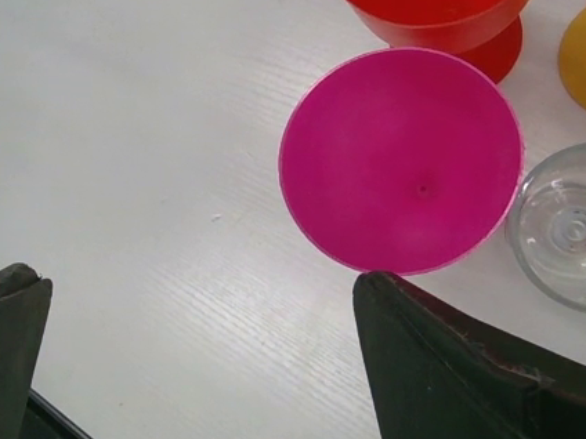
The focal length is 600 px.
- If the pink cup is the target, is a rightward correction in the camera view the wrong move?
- No
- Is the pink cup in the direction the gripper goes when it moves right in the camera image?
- Yes
